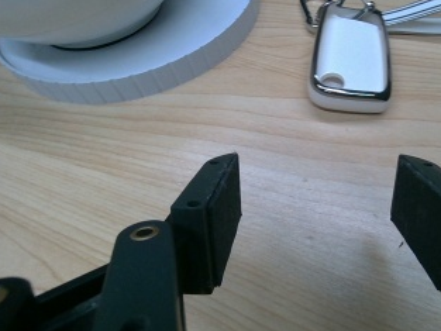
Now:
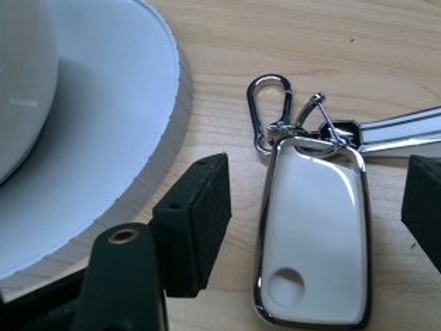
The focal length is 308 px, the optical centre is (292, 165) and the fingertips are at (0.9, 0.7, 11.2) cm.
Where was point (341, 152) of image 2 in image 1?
[368, 16]
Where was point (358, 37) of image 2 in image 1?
out of view
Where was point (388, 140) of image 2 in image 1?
[399, 17]
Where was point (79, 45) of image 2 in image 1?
out of view
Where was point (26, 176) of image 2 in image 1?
[149, 31]
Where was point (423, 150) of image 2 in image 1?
[423, 25]
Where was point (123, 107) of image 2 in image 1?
out of view
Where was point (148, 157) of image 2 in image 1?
[234, 17]
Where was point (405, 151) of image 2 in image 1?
[411, 25]
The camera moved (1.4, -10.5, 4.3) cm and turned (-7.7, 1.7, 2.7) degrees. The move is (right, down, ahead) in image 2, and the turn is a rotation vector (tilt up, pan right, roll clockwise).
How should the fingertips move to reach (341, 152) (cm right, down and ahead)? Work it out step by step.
In image 1: (368, 16)
Lens distortion: small
Corrected for the turn = (368, 16) rotated by (7.7, -1.7, -2.7) degrees = (355, -41)
Shift in y = -41 − 152 = -193 px
Pixels from centre = -41 − 165 = -206 px
Depth = (focal length × move down − pixels from centre × move ahead) ÷ shift = (308 × (-10.5) − (-206) × 4.3) ÷ (-193) = (-3234 − (-885.8)) ÷ (-193) = -2348.2 ÷ (-193) = 12.2 cm
Right of the camera = (x − centre x) × depth ÷ focal length = (341 − 292) × 12.2 ÷ 308 = 1.9 cm
Down from the camera = (y − centre y) × depth ÷ focal length = (152 − 165) × 12.2 ÷ 308 = -0.5 cm
From the fingertips = (right, down, depth) − fingertips = (1.9, -0.5, 12.2) − (0.9, 0.7, 11.2) = (1.0, -1.2, 1.0) cm
Is that point where the fingertips would close? maybe
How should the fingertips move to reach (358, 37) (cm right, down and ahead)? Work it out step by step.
In image 1: out of view, so can't triangulate
Depth by eye ≈ 16.4 cm
Right of the camera = (x − centre x) × depth ÷ focal length = (358 − 292) × 16.4 ÷ 308 = 3.5 cm
Down from the camera = (y − centre y) × depth ÷ focal length = (37 − 165) × 16.4 ÷ 308 = -6.8 cm
From the fingertips = (right, down, depth) − fingertips = (3.5, -6.8, 16.4) − (0.9, 0.7, 11.2) = (2.6, -7.5, 5.2) cm
Is that point where the fingertips would close? no
